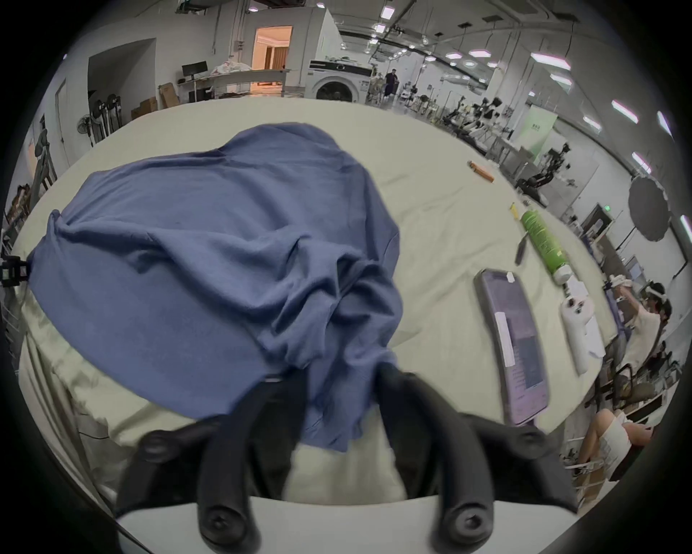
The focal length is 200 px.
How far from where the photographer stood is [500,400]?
0.131m

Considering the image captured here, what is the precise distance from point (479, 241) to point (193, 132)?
2.117 ft

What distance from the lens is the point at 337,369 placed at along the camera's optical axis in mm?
100

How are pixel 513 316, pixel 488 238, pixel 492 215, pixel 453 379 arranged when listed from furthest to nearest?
pixel 492 215
pixel 488 238
pixel 513 316
pixel 453 379

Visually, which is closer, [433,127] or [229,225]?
[229,225]

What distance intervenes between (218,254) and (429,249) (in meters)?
0.210

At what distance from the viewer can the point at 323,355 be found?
0.105 metres

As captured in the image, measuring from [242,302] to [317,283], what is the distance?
0.187 feet

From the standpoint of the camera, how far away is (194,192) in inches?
7.87

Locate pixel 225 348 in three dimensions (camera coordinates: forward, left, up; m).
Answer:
(0.120, 0.083, -0.048)

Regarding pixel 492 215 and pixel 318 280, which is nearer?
pixel 318 280

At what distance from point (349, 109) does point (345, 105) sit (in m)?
0.109

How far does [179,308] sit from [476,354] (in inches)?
10.06

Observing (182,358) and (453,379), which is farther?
(453,379)

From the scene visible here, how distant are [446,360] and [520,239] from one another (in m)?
0.329

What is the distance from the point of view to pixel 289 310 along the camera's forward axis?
5.53 inches

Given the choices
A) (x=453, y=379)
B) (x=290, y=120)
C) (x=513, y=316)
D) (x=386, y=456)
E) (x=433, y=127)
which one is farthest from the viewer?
(x=433, y=127)

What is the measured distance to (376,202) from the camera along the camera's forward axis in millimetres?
223

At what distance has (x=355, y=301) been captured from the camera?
15.5 centimetres

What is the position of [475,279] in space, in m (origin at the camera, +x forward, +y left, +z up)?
(0.199, -0.143, -0.002)

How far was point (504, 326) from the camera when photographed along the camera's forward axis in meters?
0.161

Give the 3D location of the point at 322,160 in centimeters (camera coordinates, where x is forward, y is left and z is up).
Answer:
(27.1, 3.5, 17.3)

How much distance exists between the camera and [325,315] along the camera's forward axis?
0.137 m
